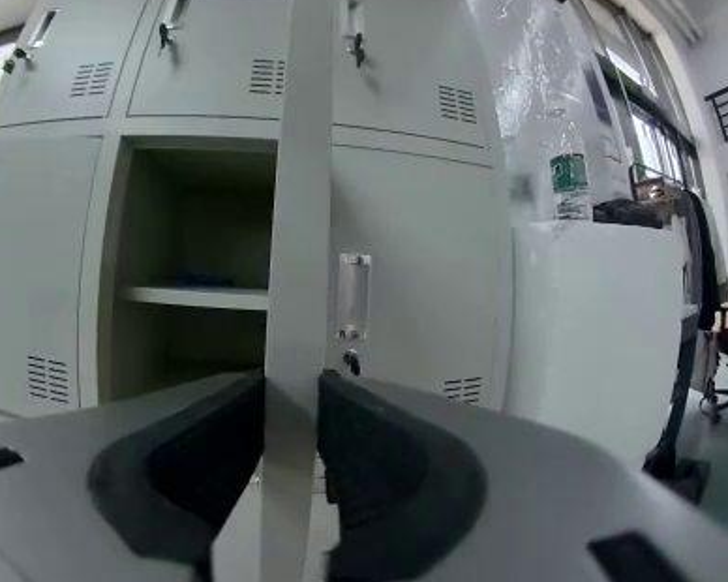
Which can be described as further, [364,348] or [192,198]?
[192,198]

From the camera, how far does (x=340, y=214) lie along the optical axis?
1.131ft

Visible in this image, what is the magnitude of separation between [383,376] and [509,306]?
219 millimetres

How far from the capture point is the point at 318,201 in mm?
101

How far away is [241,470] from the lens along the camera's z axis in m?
0.089

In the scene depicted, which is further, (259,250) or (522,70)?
(259,250)

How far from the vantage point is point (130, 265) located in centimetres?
32.5

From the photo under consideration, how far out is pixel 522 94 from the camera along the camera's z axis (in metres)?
0.444

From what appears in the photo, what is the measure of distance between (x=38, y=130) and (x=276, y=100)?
0.373 m

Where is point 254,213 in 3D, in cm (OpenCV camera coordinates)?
(-27.7, -19.5, 66.3)

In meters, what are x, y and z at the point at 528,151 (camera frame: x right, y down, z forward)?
(0.299, -0.227, 0.444)

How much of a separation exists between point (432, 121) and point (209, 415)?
44.6cm

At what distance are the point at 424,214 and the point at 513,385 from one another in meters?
0.307

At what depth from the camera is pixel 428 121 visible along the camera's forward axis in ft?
1.241

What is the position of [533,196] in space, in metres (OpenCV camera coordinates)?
(0.294, -0.146, 0.449)

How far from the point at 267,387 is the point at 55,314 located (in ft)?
1.225

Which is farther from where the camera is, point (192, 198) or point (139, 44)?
point (192, 198)

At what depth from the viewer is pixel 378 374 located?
1.217ft

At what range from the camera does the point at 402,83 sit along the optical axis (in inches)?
14.28

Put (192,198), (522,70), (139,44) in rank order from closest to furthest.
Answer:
(139,44)
(522,70)
(192,198)

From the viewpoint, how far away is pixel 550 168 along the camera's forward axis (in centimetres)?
45.6

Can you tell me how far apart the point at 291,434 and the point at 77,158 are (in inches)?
16.79

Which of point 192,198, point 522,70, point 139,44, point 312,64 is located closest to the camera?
point 312,64
